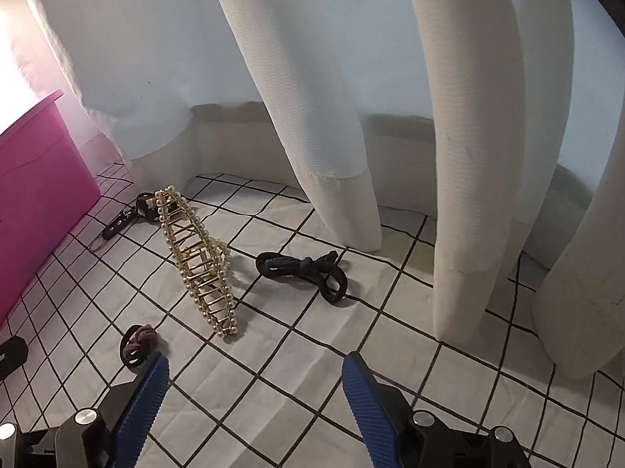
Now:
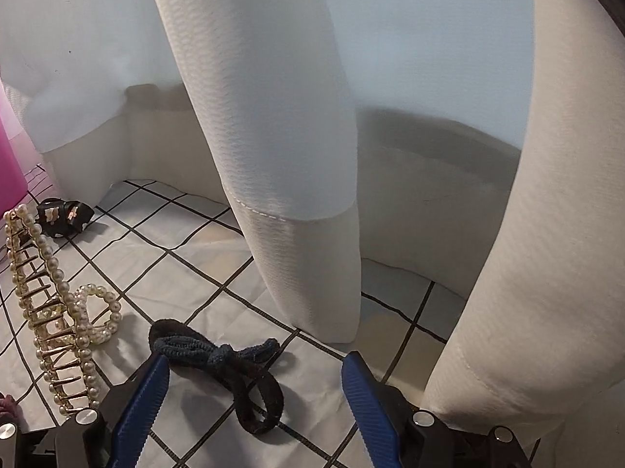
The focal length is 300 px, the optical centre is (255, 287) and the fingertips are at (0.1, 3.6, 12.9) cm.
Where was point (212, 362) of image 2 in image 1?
[302, 266]
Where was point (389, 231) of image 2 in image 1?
[392, 187]
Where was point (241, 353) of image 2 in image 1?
[317, 260]
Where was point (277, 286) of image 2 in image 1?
[333, 221]
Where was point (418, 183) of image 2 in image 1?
[404, 154]
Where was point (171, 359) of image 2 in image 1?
[277, 270]
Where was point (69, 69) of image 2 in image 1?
[149, 95]
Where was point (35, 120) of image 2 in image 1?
[124, 135]
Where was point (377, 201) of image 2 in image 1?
[382, 168]
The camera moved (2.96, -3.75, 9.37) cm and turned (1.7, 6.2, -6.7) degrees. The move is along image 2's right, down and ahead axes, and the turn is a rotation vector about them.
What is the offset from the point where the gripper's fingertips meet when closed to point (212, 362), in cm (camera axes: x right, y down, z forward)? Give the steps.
Match in image 1: (302, 266)
Lens distortion: small
With the camera's turn undone = (302, 266) rotated by (-1.7, -6.2, 6.7) degrees = (271, 279)
Parallax in y = 279 - 362 = -83 px
Pixels from centre = 279 - 287 = -8 px
Depth = (focal length * move down - pixels from centre * move ahead) / parallax = (300 * (-3.75) - (-8) * 9.37) / (-83) = (-1125 - (-74.96)) / (-83) = -1050.04 / (-83) = 12.7 cm
Right of the camera = (x - centre x) * depth / focal length = (212 - 255) * 12.7 / 300 = -1.8 cm
Down from the camera = (y - centre y) * depth / focal length = (362 - 287) * 12.7 / 300 = 3.2 cm
From the fingertips = (right, down, depth) - fingertips = (-1.8, 3.2, 12.7) - (0.1, 3.6, 12.9) = (-1.9, -0.4, -0.2) cm
Between the fingers? yes
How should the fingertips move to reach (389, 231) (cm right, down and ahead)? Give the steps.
Match in image 1: (392, 187)
Lens distortion: too large to triangulate
Depth by eye: about 14.6 cm
Right of the camera: about 7.1 cm
Down from the camera: about -3.0 cm
From the fingertips = (right, down, depth) - fingertips = (7.1, -3.0, 14.6) - (0.1, 3.6, 12.9) = (7.0, -6.6, 1.7) cm
Between the fingers? no
